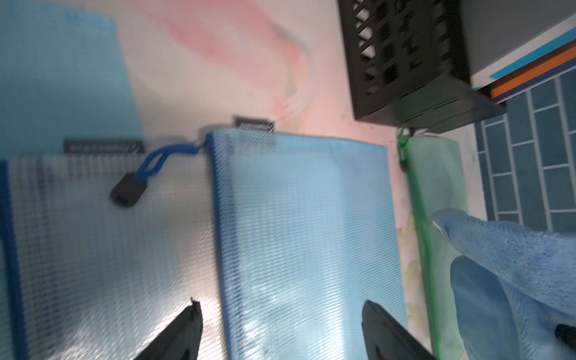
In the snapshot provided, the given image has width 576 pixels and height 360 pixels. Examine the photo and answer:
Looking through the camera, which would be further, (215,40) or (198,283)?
(215,40)

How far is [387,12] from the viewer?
203 millimetres

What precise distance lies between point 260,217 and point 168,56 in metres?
0.12

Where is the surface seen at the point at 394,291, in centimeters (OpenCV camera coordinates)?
(14.1, 11.8, 25.2)

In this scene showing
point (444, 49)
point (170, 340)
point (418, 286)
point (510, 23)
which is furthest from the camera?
point (418, 286)

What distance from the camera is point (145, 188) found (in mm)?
120

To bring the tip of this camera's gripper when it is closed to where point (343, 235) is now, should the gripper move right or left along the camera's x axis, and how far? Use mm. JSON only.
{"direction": "right", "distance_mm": 63}

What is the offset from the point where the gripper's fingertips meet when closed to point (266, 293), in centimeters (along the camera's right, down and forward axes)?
(-1.2, 2.5, 6.2)

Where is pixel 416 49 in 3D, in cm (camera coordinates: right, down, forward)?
(12.4, -12.2, 18.6)

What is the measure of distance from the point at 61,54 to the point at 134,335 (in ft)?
0.49

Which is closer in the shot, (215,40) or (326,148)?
(215,40)

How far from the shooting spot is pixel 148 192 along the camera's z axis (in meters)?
0.12

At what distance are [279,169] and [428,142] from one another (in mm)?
294

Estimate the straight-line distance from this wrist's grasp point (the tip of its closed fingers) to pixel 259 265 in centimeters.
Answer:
6.4

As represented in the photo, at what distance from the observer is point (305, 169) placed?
19.0cm

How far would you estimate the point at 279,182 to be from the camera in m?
0.17

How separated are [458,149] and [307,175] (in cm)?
41.5

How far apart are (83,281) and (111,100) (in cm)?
9.4

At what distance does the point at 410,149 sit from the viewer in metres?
0.30

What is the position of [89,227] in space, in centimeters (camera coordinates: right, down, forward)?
(-10.3, 1.8, 10.7)

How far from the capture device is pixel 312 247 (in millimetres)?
185

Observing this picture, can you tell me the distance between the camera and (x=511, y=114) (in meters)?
0.50

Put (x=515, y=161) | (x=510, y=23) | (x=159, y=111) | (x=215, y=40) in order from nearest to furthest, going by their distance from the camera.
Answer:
(x=159, y=111) → (x=215, y=40) → (x=510, y=23) → (x=515, y=161)

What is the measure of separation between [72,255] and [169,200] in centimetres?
5.1

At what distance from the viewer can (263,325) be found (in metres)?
0.15

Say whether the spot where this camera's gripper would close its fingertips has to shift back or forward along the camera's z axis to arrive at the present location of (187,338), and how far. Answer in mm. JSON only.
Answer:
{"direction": "back", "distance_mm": 18}

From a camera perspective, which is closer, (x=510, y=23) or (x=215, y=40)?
(x=215, y=40)
